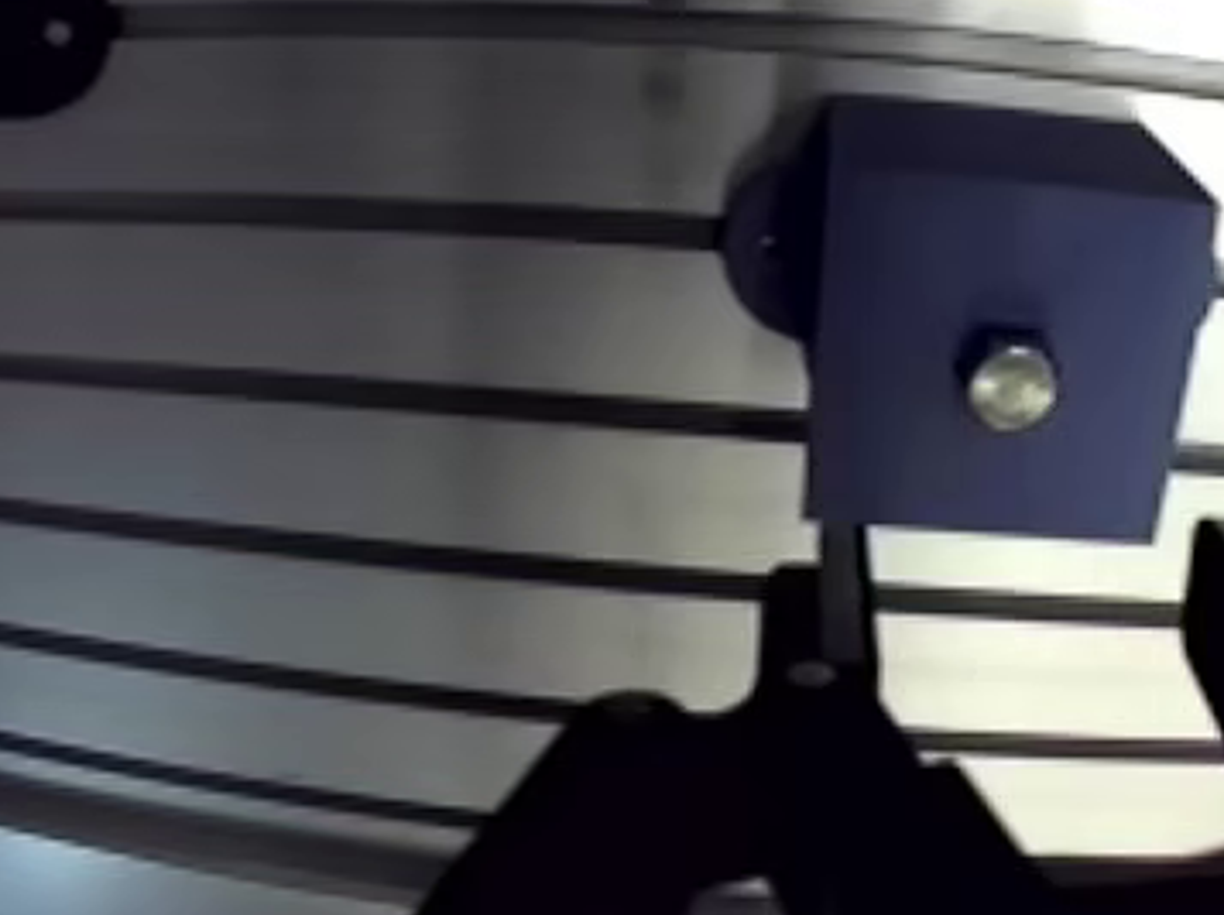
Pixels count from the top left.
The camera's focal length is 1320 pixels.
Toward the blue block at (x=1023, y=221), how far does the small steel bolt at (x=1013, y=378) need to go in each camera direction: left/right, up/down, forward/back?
Right by 0.1 cm, up by 2.9 cm, back by 0.6 cm
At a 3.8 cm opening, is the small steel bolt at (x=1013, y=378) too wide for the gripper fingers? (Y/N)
N
